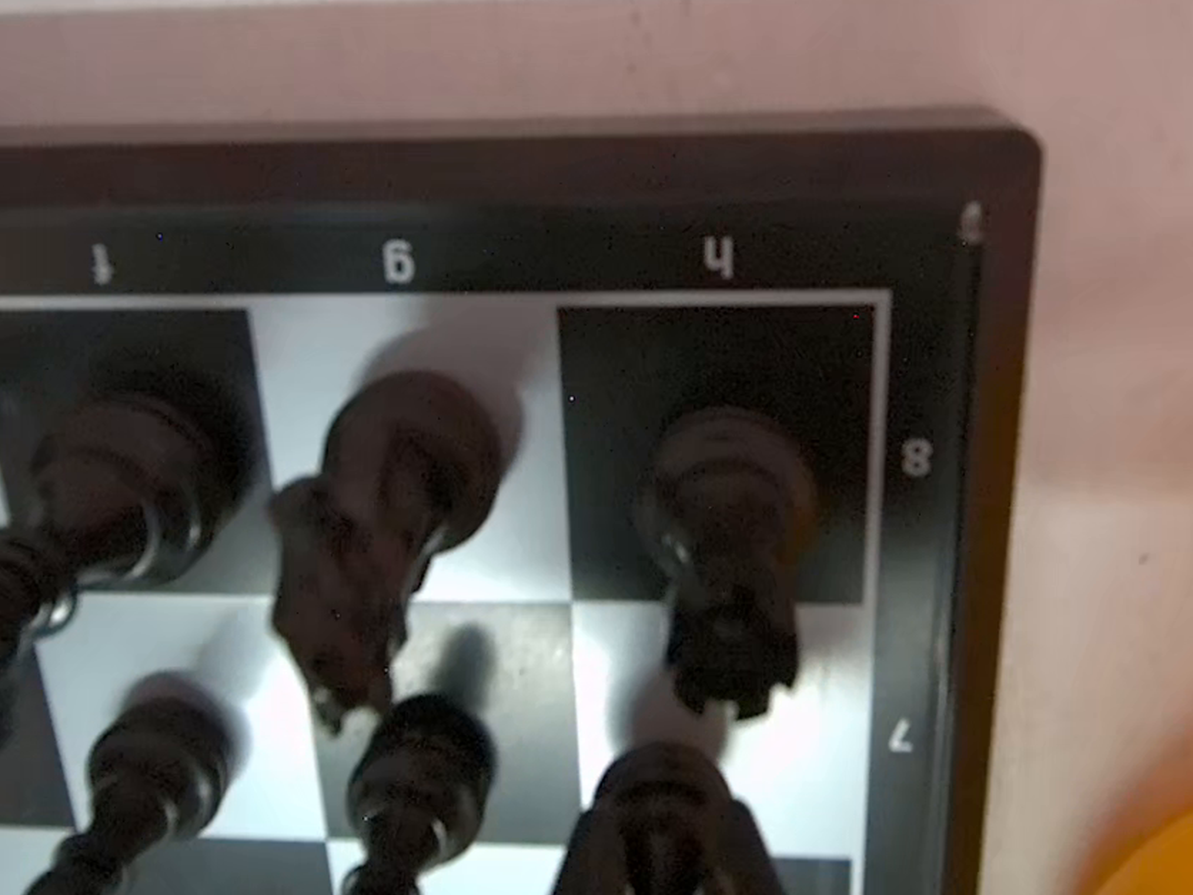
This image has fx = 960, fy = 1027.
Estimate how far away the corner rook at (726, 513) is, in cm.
8.5
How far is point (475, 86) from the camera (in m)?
0.107
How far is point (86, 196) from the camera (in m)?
0.097
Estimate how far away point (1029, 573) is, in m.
0.118
